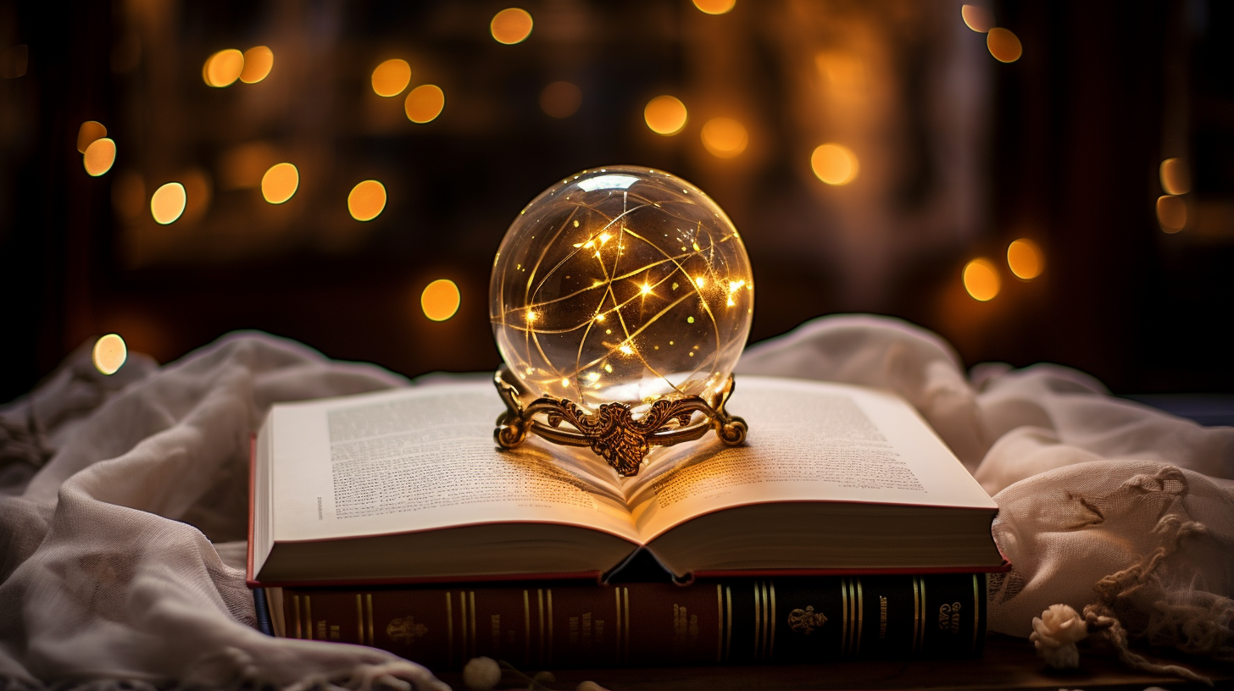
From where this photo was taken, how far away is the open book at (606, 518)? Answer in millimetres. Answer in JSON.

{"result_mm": 552}

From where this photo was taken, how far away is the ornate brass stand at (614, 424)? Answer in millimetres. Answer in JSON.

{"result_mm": 605}

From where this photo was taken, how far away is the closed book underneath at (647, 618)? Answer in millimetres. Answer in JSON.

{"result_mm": 548}

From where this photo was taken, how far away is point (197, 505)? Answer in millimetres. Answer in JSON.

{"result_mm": 676}

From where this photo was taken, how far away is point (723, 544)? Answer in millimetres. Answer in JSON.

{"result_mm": 545}

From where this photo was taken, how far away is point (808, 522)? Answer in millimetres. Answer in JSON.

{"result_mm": 548}

